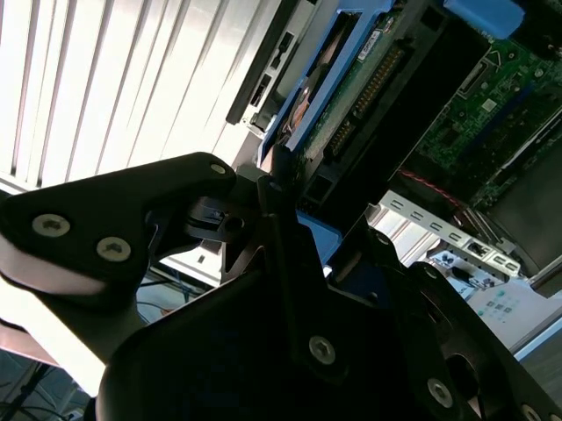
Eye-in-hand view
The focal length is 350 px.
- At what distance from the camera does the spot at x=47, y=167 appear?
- 52.2 cm
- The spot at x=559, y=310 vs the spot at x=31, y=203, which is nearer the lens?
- the spot at x=31, y=203
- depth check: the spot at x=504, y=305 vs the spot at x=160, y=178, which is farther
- the spot at x=504, y=305
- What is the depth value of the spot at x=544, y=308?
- 55.5 cm
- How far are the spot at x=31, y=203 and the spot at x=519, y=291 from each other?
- 63.6 cm
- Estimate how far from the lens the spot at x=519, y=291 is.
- 53.0 cm
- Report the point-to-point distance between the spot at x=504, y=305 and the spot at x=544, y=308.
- 7.2 cm
